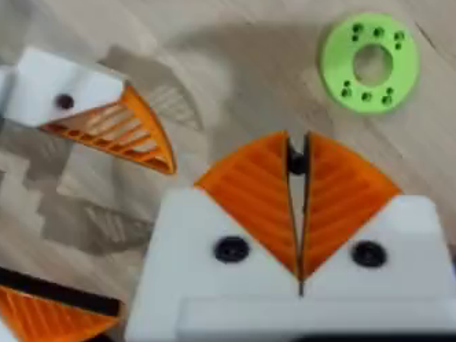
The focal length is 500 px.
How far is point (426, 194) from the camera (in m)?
0.491
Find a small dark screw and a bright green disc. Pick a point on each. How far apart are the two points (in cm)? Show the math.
Small dark screw: at (231, 247), depth ≈ 14.3 cm
Bright green disc: at (368, 28), depth ≈ 43.8 cm
Difference in the image plane ≈ 14.3 cm
Depth difference = 43.8 - 14.3 = 29.5 cm
Straight-line distance = sqrt(difference in the image plane^2 + depth difference^2) = sqrt(14.3^2 + 29.5^2) = 32.8 cm
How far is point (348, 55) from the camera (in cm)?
43.9
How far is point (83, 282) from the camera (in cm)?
45.9
